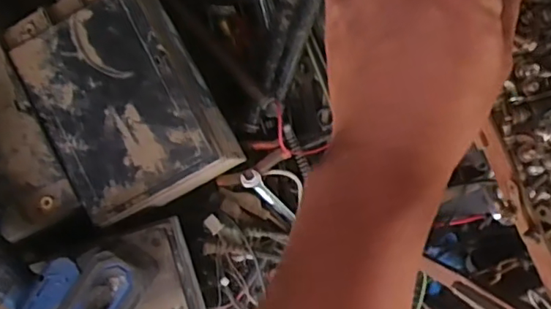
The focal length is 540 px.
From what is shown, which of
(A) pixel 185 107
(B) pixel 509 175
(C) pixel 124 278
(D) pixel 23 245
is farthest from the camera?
(D) pixel 23 245

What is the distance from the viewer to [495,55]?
8.84 inches

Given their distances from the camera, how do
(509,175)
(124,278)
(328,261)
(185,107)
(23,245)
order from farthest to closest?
1. (23,245)
2. (185,107)
3. (124,278)
4. (509,175)
5. (328,261)

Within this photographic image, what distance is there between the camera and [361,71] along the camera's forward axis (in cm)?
23.8

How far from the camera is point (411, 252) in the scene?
0.718ft

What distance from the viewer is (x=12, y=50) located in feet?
1.70

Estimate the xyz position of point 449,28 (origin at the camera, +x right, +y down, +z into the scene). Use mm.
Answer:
(69, -51, 219)

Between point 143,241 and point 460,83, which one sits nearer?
point 460,83

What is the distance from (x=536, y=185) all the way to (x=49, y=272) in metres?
0.36

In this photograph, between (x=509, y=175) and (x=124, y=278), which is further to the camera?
(x=124, y=278)

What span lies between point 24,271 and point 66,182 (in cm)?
9.2

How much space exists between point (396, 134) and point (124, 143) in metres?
0.34

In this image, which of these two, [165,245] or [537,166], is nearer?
[537,166]

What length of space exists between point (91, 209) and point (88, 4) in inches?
7.88

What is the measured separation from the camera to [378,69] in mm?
232

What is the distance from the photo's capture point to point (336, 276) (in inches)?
7.88

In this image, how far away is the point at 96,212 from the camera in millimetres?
508

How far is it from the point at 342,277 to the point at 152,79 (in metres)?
0.36

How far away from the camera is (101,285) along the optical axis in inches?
17.06

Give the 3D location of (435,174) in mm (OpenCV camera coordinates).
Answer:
(65, 8, 223)

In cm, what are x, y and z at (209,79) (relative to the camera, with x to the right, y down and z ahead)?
(-8.0, -9.1, 64.5)

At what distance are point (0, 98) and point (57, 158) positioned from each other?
0.259 ft

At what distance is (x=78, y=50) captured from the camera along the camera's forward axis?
0.51 m
